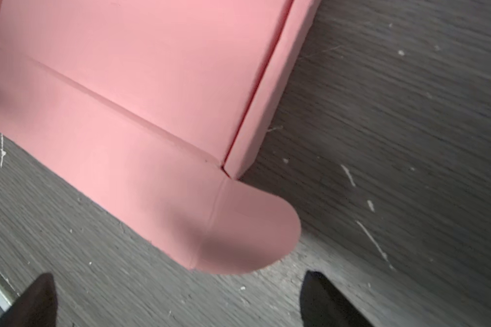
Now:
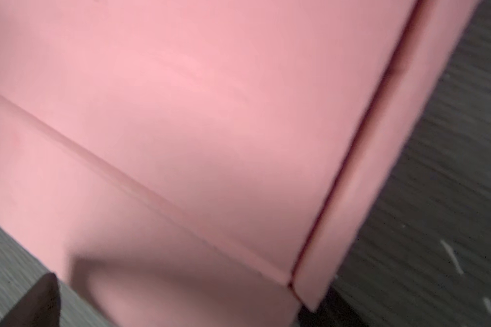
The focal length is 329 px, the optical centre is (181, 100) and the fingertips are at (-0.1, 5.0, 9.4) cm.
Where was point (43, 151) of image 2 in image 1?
[74, 101]
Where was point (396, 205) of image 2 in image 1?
[314, 144]
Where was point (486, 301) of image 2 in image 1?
[369, 202]
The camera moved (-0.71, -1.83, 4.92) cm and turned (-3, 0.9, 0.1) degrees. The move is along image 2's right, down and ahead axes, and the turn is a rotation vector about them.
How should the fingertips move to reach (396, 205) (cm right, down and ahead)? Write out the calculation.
In image 1: (314, 144)
Lens distortion: small
Corrected for the turn = (314, 144) rotated by (3, -0.9, -0.1) degrees = (307, 126)
Disparity in x = 307 − 396 = -89 px
Pixels from centre = 307 − 181 = 126 px
Depth = (focal length × move right − pixels from centre × move ahead) ÷ disparity = (329 × (-0.71) − 126 × 4.92) ÷ (-89) = (-233.59 − 619.92) ÷ (-89) = -853.51 ÷ (-89) = 9.6 cm
Right of the camera ≈ 6.3 cm
Down from the camera ≈ 2.9 cm
Offset = (right, down, depth) − fingertips = (6.3, 2.9, 9.6) − (-0.1, 5.0, 9.4) = (6.4, -2.1, 0.2) cm
Between the fingers? no
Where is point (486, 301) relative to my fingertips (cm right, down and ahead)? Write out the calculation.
In image 1: (369, 202)
Lens distortion: small
Corrected for the turn = (369, 202) rotated by (3, -0.9, -0.1) degrees = (360, 182)
Disparity in x = 360 − 486 = -126 px
Pixels from centre = 360 − 181 = 179 px
Depth = (focal length × move right − pixels from centre × move ahead) ÷ disparity = (329 × (-0.71) − 179 × 4.92) ÷ (-126) = (-233.59 − 880.68) ÷ (-126) = -1114.27 ÷ (-126) = 8.8 cm
Right of the camera ≈ 8.2 cm
Down from the camera ≈ 5.0 cm
Offset = (right, down, depth) − fingertips = (8.2, 5.0, 8.8) − (-0.1, 5.0, 9.4) = (8.3, 0.0, -0.6) cm
Between the fingers? no
